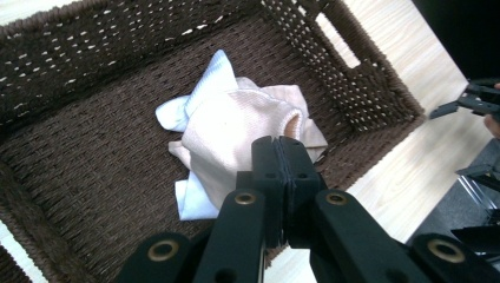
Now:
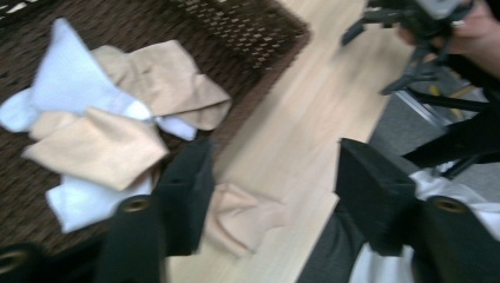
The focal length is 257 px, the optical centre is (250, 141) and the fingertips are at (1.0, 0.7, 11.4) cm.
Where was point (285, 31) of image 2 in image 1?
[402, 109]
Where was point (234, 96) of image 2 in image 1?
[328, 142]
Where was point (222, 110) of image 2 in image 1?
[318, 152]
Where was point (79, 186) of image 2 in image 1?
[200, 187]
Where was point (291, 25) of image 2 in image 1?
[410, 106]
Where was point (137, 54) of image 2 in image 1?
[267, 90]
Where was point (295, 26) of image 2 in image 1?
[412, 108]
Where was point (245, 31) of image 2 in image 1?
[359, 94]
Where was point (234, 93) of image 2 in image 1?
[328, 139]
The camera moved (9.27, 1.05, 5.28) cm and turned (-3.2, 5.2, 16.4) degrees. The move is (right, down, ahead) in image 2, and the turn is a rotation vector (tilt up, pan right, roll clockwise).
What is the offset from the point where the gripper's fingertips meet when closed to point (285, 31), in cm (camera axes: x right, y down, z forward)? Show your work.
In image 1: (402, 109)
Lens distortion: small
Without the rotation = (402, 109) rotated by (3.2, -5.2, -16.4) degrees = (358, 59)
Disparity in x = 358 - 285 = 73 px
Pixels from centre = 358 - 250 = 108 px
Depth = (focal length · move right - pixels from centre · move ahead) / disparity = (257 · 9.27 - 108 · 5.28) / 73 = (2382.39 - 570.24) / 73 = 1812.15 / 73 = 24.8 cm
Right of the camera = (x - centre x) · depth / focal length = (285 - 250) · 24.8 / 257 = 3.4 cm
Down from the camera = (y - centre y) · depth / focal length = (31 - 141) · 24.8 / 257 = -10.6 cm
Offset = (right, down, depth) - fingertips = (3.4, -10.6, 24.8) - (1.0, 0.7, 11.4) = (2.4, -11.3, 13.4) cm
Between the fingers? no
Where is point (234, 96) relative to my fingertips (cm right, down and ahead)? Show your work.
In image 1: (328, 142)
Lens distortion: small
Without the rotation = (328, 142) rotated by (3.2, -5.2, -16.4) degrees = (299, 110)
Disparity in x = 299 - 234 = 65 px
Pixels from centre = 299 - 250 = 49 px
Depth = (focal length · move right - pixels from centre · move ahead) / disparity = (257 · 9.27 - 49 · 5.28) / 65 = (2382.39 - 258.72) / 65 = 2123.67 / 65 = 32.7 cm
Right of the camera = (x - centre x) · depth / focal length = (234 - 250) · 32.7 / 257 = -2.0 cm
Down from the camera = (y - centre y) · depth / focal length = (96 - 141) · 32.7 / 257 = -5.7 cm
Offset = (right, down, depth) - fingertips = (-2.0, -5.7, 32.7) - (1.0, 0.7, 11.4) = (-3.0, -6.4, 21.3) cm
Between the fingers? no
